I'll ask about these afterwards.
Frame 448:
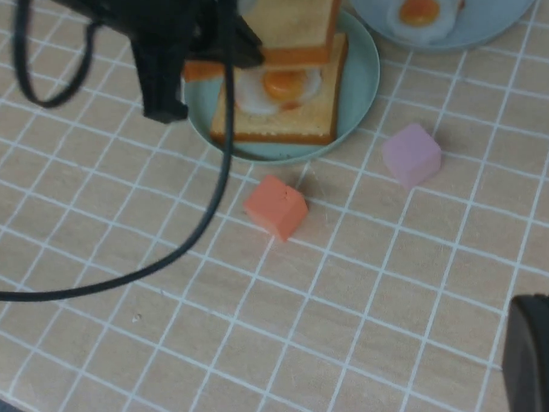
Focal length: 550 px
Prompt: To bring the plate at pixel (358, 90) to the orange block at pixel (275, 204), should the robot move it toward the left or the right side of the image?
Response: left

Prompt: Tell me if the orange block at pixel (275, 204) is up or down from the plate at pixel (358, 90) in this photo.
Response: down

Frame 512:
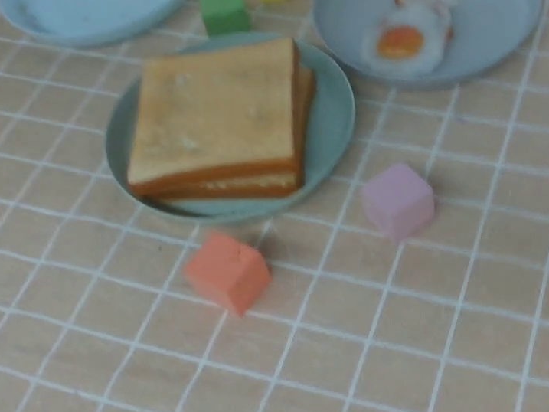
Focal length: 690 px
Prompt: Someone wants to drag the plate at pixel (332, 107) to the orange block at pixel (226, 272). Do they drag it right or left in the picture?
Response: left

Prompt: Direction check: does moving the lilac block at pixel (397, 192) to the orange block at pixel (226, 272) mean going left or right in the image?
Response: left

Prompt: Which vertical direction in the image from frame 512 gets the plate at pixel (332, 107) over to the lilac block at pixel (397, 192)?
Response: down

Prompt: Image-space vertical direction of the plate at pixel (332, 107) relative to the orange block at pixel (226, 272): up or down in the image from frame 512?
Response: up

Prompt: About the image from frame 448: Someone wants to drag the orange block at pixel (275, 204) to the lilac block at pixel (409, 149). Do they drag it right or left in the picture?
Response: right

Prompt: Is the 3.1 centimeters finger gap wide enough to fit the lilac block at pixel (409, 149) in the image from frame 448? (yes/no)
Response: No.

